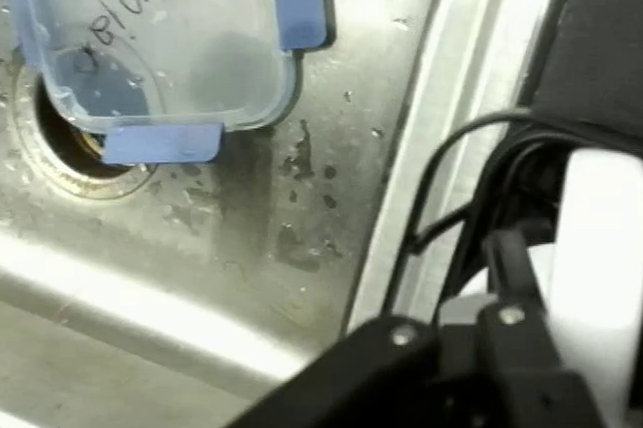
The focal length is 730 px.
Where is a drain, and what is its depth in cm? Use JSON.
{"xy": [61, 148], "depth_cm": 50.5}
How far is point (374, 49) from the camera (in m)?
0.43
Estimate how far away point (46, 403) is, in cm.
41.4
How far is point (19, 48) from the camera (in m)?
0.49
